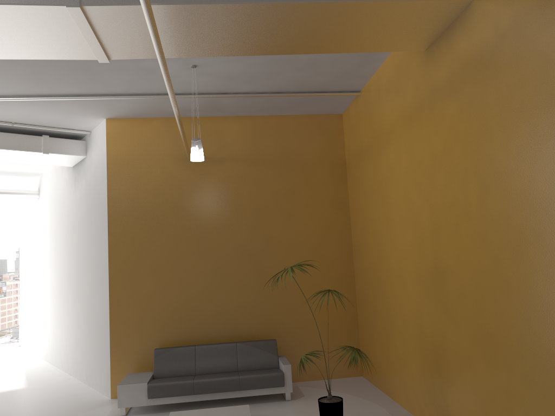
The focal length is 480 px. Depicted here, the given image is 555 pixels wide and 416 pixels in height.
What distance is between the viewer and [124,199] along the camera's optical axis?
310 inches

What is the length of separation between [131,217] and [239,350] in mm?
2758

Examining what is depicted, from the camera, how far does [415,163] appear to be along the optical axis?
216 inches

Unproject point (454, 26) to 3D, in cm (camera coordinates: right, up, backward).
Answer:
(165, 169, -448)

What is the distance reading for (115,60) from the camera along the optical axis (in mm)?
5829

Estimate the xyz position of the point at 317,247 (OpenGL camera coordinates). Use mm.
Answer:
(675, -675, -8147)

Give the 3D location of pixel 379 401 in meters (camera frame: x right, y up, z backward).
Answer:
(1.39, -2.63, -6.55)

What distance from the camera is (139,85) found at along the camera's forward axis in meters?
6.65

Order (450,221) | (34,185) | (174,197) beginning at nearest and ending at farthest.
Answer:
(450,221)
(174,197)
(34,185)

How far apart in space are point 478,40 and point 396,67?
188 cm

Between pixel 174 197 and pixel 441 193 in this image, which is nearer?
pixel 441 193

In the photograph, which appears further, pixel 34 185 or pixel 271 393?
pixel 34 185

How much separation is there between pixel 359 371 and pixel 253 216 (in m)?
3.12

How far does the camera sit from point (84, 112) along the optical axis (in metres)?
7.63

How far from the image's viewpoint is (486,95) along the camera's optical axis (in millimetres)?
3995

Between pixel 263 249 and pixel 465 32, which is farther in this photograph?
pixel 263 249

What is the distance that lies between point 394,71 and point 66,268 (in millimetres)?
7514

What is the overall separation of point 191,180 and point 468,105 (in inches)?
193

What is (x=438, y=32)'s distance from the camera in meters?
4.69

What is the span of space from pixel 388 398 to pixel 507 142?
14.1 feet

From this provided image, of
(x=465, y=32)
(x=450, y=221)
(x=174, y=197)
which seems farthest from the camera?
(x=174, y=197)

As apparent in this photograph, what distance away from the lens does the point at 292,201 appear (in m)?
8.20

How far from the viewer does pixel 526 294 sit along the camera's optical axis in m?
3.60
